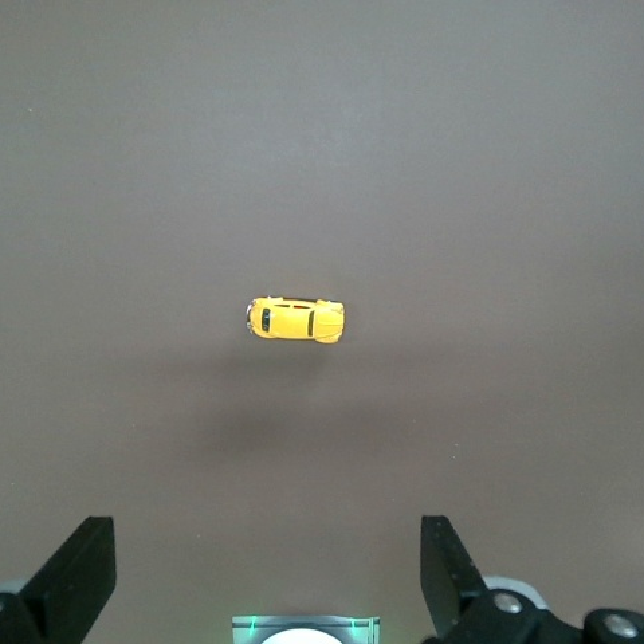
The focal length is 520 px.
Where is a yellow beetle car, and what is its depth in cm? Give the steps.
Location: (275, 318)
Edge pixels: (246, 316), (344, 322)
Size in the image = sqrt((344 - 246)^2 + (322 - 316)^2) = 98 px
Physical size: about 11.0 cm
Distance = focal length * physical size / size in the image = 520 * 11.0 / 98 = 58.4 cm
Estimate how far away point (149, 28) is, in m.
0.541
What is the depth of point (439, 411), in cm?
62.4
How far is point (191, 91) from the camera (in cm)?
55.3
